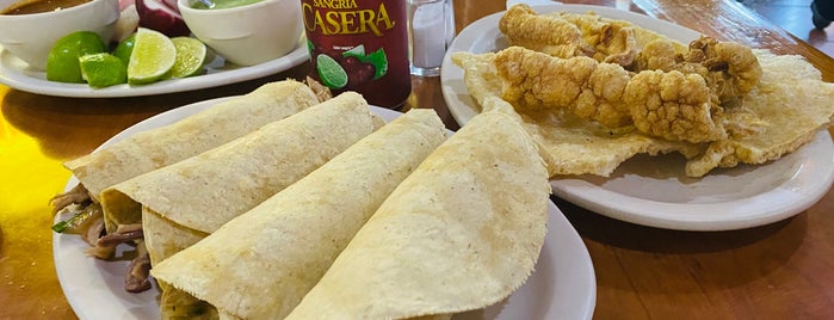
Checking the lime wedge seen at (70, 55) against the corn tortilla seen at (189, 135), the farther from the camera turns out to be the lime wedge.
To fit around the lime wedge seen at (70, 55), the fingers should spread thirty-four millimetres.
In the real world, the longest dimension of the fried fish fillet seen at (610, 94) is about one hundred thirty-eight millimetres.
